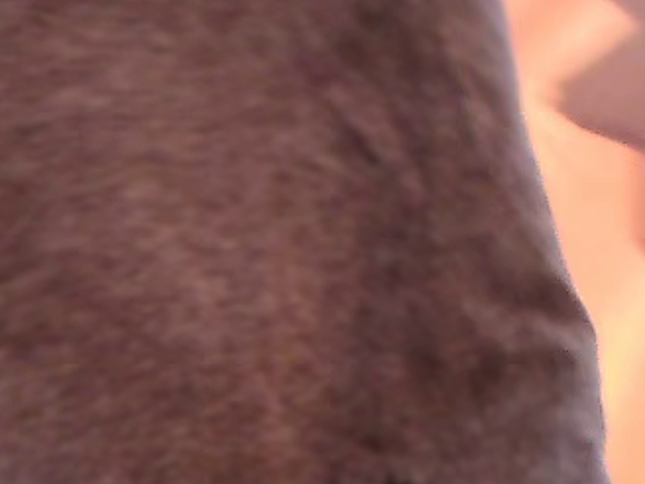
Distance between the surface at (480, 345) and the surface at (126, 246) please
Options: 3.2 inches | 2.2 inches
Answer:
2.2 inches
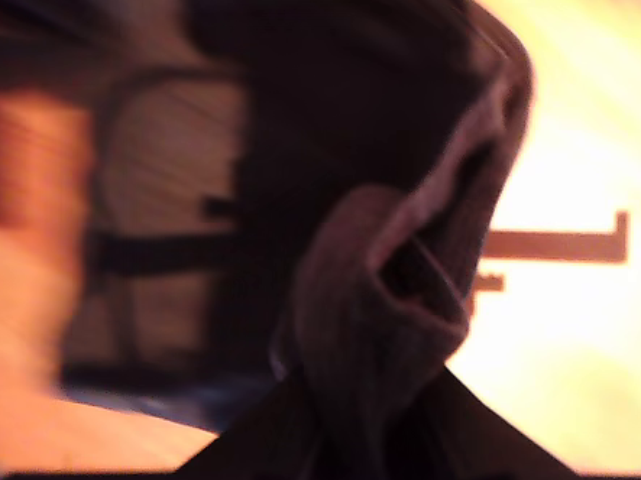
Distance between the surface at (57, 221) and the surface at (562, 9) please
Options: 8.4 inches | 4.0 inches
Answer:
8.4 inches
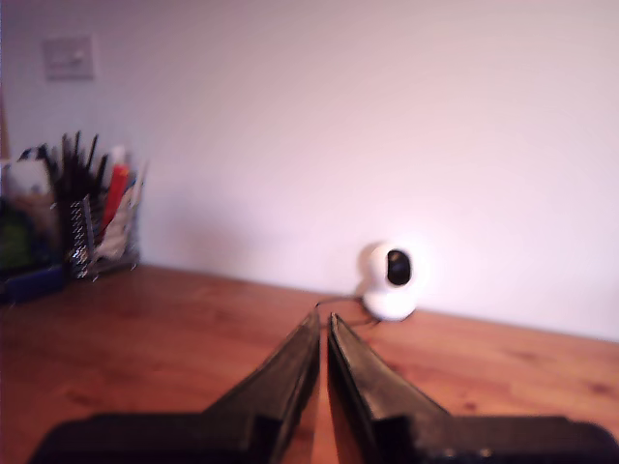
Distance between the surface at (448, 362) and the surface at (443, 28) please
Options: 18.7 inches | 10.2 inches
Answer:
18.7 inches
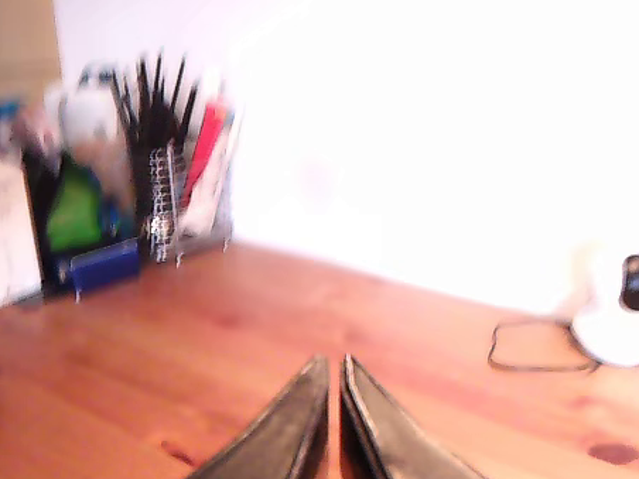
Distance between the surface at (509, 334) and the surface at (92, 401) please
Options: 8.9 inches | 34.1 inches | 66.8 inches | 17.4 inches
Answer:
17.4 inches
